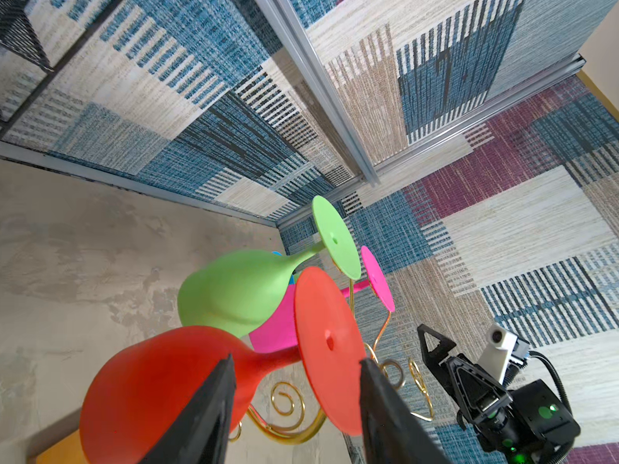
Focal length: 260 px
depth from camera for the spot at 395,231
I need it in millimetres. 846 mm
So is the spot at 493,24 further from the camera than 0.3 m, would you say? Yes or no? yes
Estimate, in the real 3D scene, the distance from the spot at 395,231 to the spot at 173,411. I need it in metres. 0.790 m
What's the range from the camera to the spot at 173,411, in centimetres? 14.1 cm
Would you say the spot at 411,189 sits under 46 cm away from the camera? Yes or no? no
